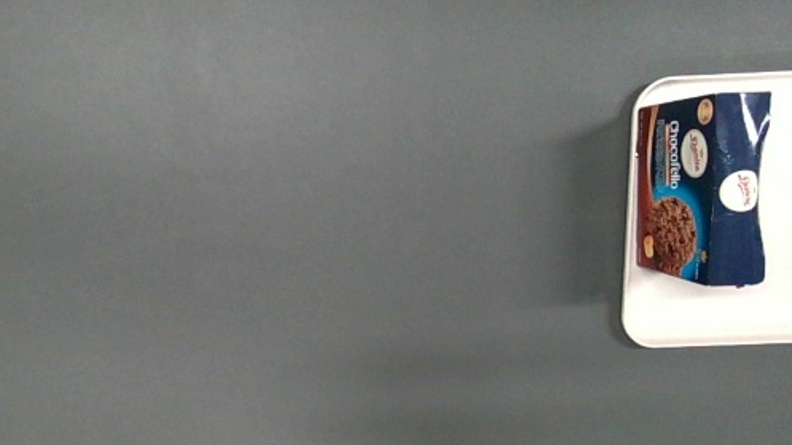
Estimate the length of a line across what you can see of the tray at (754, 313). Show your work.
Actual size ≈ 26.8 cm
Edges: (718, 75), (718, 345)
Apparent size = 345 - 75 = 270 px
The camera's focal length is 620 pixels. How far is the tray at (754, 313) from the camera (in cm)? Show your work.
Depth = focal length × actual size / apparent size = 620 × 26.8 / 270 = 61.5 cm
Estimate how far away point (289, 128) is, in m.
0.61
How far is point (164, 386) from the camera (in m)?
0.67
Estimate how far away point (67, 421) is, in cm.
68.0
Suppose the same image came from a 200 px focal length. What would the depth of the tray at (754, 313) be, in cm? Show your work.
Depth = focal length × actual size / apparent size = 200 × 26.8 / 270 = 19.9 cm
